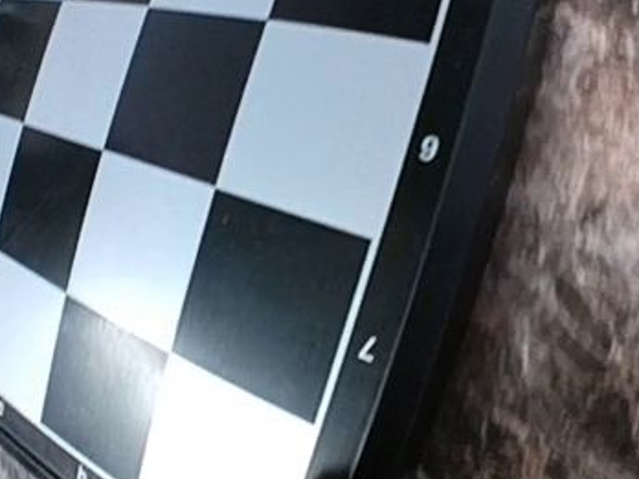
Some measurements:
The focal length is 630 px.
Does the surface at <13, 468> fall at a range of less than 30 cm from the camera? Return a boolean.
true

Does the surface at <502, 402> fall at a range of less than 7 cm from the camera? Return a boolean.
false

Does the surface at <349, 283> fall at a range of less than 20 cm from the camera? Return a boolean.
true

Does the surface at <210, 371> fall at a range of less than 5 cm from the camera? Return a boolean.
false

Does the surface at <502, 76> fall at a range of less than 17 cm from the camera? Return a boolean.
true

